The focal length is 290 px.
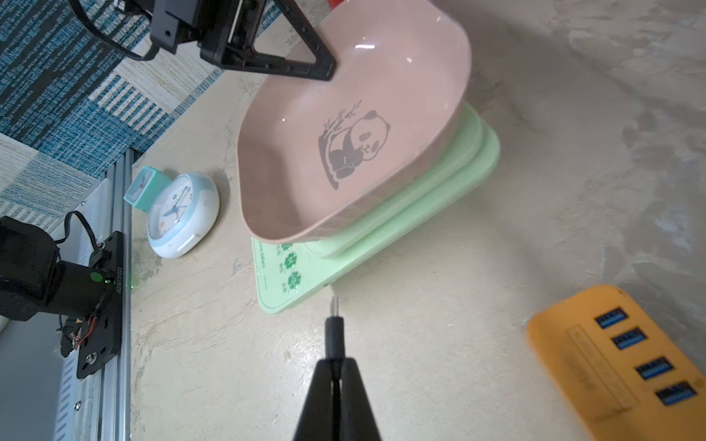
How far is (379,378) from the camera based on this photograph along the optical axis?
21.0 cm

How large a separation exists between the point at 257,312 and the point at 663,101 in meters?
0.347

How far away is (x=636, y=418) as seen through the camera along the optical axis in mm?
131

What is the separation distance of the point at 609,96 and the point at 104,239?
0.681 m

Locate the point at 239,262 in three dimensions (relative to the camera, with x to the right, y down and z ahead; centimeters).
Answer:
(-12.7, 4.3, 31.6)

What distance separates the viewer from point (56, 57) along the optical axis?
0.450 metres

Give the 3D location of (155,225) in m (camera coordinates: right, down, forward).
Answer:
(-0.258, 0.006, 0.363)

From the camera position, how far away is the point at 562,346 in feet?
0.495

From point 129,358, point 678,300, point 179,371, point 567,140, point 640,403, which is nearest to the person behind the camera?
point 640,403

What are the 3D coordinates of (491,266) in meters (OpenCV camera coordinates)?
(0.095, 0.030, 0.206)

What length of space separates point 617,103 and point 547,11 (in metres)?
0.112

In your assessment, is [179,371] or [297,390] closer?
[297,390]

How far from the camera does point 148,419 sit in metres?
0.289

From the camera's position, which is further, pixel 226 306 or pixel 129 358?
pixel 129 358

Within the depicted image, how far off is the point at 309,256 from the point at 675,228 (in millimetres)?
214

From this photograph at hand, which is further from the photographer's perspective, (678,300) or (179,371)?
(179,371)

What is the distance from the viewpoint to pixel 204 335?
0.978ft

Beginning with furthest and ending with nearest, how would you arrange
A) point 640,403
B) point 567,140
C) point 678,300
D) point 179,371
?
point 179,371 > point 567,140 > point 678,300 > point 640,403

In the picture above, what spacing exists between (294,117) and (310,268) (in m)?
0.118

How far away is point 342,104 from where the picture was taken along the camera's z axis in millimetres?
221

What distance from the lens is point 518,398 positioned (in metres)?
0.174

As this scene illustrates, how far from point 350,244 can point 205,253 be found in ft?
0.825

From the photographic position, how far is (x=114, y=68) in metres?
0.495
